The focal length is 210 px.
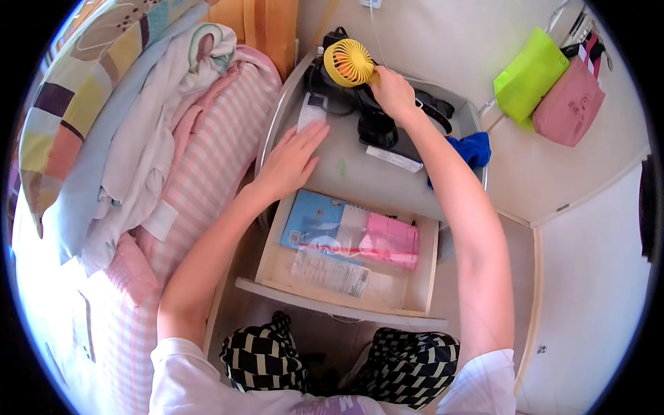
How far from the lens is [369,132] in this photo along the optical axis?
382 millimetres

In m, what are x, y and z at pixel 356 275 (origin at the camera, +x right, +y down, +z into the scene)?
(0.062, 0.176, 0.547)

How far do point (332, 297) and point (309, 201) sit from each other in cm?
27.2

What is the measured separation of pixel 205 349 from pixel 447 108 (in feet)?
2.96

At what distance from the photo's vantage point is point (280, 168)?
32.5 cm

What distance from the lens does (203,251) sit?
25.4cm

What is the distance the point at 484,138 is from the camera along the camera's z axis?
398mm

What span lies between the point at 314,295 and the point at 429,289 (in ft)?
0.96

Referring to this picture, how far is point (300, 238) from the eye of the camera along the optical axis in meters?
0.56

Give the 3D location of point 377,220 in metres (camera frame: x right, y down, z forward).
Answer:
(0.124, 0.033, 0.580)

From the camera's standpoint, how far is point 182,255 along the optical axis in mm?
270

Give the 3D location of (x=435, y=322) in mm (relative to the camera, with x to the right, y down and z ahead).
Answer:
(218, 243, 370)

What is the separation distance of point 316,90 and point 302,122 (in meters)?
0.16

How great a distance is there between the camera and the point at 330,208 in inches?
23.72

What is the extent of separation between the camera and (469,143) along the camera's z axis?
1.351ft

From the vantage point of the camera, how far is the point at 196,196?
0.970 feet
